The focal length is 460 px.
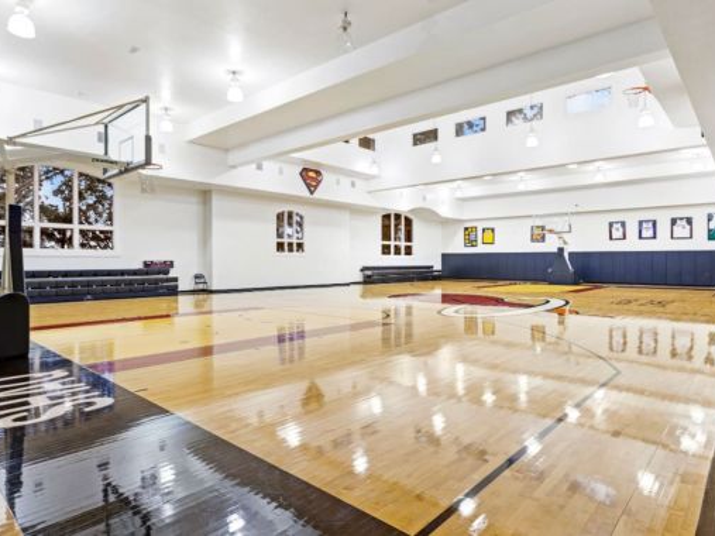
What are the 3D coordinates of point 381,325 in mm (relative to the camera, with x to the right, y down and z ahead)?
(324, 810, 6563)

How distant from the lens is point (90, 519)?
170 centimetres

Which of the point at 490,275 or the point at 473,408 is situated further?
the point at 490,275

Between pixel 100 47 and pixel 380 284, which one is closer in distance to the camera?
pixel 100 47

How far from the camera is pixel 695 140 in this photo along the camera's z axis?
982cm

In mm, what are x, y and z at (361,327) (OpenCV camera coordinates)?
(43, 817, 6288)

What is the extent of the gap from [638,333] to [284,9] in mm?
6008

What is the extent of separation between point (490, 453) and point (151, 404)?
7.01 ft

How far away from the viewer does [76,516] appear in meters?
1.71

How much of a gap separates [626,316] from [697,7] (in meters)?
5.32

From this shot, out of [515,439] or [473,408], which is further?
[473,408]

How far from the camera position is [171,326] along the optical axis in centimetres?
626

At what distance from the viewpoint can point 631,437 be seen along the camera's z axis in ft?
8.60

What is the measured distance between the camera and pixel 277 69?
7278mm

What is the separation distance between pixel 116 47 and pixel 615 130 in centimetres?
1025

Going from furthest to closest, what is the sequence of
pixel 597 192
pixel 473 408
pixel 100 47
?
1. pixel 597 192
2. pixel 100 47
3. pixel 473 408

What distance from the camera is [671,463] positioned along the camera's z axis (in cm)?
233

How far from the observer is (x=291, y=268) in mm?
13936

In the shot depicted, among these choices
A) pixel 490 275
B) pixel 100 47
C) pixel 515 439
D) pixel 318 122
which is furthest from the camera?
pixel 490 275

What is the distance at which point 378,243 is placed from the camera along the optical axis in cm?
1760

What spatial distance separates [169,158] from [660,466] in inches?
401

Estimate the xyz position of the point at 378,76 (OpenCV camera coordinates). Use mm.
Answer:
(293, -2794, 6773)

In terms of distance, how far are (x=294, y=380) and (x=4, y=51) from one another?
700cm
